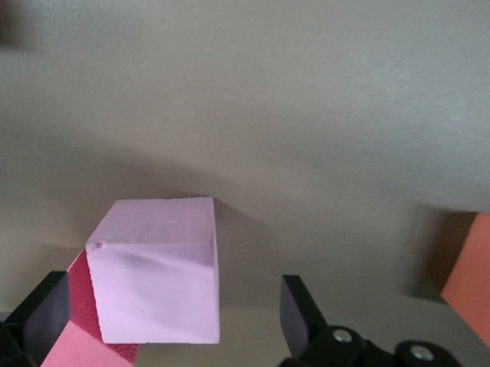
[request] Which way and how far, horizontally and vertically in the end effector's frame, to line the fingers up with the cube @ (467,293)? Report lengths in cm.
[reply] 17.3 to the right, 2.5 down
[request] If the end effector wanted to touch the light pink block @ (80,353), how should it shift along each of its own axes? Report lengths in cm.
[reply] 5.4 to the left, 4.7 down, 2.7 forward
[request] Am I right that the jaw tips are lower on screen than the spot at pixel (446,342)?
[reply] No
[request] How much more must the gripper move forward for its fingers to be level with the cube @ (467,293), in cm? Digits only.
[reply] 5.1
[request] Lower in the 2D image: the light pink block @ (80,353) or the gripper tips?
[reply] The light pink block @ (80,353)
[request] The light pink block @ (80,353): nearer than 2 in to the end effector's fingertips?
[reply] No
